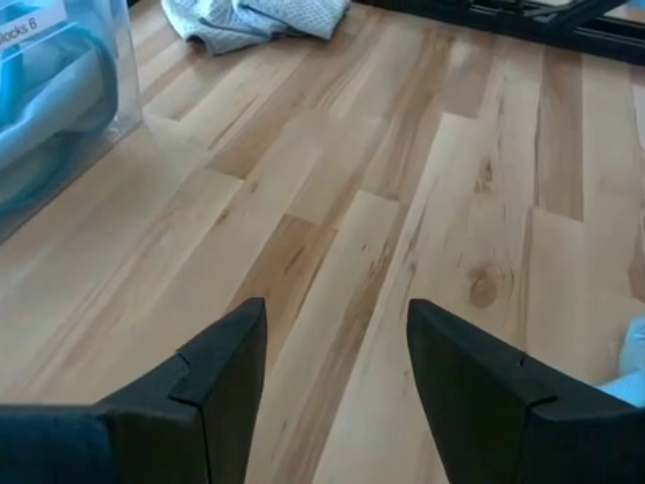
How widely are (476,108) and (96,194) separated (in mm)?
365

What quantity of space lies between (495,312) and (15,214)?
341mm

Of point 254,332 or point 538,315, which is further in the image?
point 538,315

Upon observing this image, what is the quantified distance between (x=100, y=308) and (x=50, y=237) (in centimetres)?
7.7

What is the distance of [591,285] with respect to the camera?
0.316 meters

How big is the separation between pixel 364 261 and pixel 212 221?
0.384 ft

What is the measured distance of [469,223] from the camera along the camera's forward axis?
34.5cm

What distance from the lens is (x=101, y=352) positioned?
253 mm

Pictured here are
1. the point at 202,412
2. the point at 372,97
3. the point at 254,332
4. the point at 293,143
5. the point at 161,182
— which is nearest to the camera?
the point at 202,412

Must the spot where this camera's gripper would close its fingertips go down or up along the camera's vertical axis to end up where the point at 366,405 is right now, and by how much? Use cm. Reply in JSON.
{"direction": "down", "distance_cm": 7.3}

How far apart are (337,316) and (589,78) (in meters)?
0.434

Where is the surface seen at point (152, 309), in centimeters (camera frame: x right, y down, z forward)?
(-10.9, 4.4, 27.4)

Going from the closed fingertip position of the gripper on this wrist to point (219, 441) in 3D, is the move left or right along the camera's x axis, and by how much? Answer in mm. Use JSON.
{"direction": "left", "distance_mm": 20}

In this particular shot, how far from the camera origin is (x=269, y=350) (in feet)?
0.867

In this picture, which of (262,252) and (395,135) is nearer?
(262,252)

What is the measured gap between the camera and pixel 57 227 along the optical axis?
12.16 inches

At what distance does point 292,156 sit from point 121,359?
0.699ft

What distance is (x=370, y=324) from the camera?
28.2 centimetres

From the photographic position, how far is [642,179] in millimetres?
396

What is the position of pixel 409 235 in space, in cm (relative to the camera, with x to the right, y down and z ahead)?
(6.5, -0.4, 33.2)

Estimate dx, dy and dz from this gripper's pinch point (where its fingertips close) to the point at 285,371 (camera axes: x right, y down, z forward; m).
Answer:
(-0.027, 0.057, 0.147)

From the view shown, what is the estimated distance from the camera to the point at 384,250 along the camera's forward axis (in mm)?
321

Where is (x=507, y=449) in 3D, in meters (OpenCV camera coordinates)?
(0.027, 0.031, 0.065)

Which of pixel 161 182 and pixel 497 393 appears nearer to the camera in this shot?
pixel 497 393

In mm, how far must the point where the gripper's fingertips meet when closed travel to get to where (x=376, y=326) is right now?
178

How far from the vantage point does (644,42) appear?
0.531 m

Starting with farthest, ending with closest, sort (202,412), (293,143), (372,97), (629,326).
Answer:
1. (372,97)
2. (293,143)
3. (629,326)
4. (202,412)
